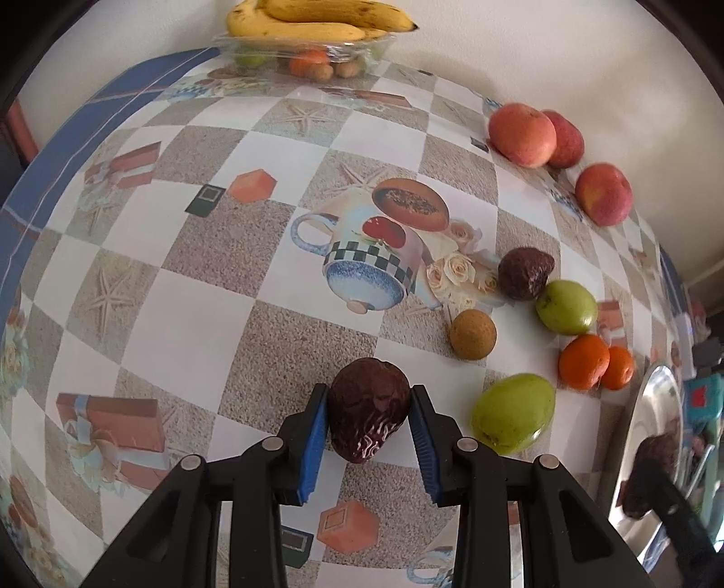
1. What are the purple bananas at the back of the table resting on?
The bananas are yellow, not purple, and they rest on a clear container holding other fruit.
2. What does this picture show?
A black two-fingered gripper is around a dark, wrinkled, date-like item above a table with a checkered, printed covering, with various fruits spread around and bananas on a clear container at the back.
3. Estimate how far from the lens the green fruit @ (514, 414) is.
110 millimetres from the camera.
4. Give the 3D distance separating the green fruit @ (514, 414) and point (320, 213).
I'd say 151 millimetres.
